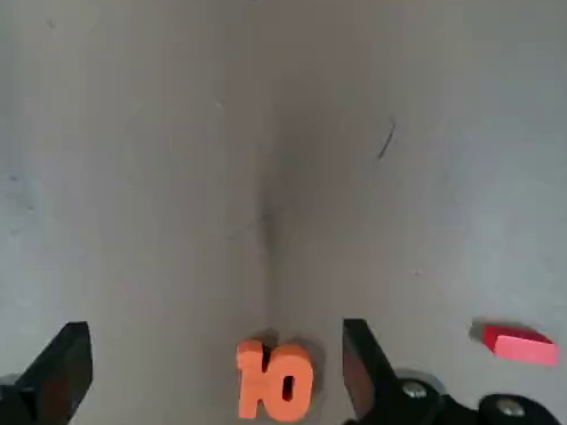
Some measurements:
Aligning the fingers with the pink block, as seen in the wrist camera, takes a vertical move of four centimetres down.
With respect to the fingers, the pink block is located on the right.
